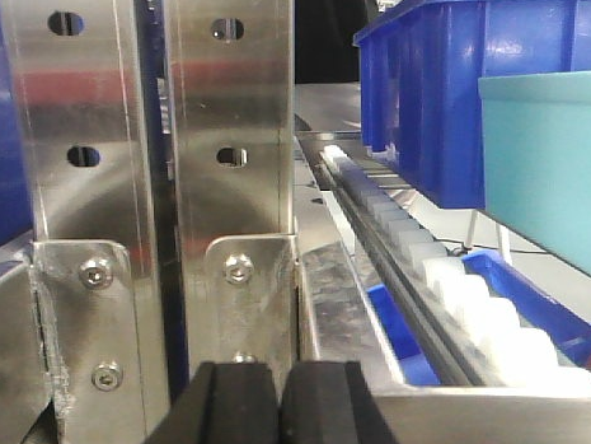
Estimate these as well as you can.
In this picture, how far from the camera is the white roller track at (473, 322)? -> roughly 31 centimetres
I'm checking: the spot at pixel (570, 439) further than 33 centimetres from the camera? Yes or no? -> no
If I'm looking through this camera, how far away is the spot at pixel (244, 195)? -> roughly 26 centimetres
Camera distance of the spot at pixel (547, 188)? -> roughly 39 centimetres
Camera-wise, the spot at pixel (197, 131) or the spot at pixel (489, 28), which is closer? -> the spot at pixel (197, 131)
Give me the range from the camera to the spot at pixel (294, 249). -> roughly 27 centimetres
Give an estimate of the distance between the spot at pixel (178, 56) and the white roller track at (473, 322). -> roughly 18 centimetres
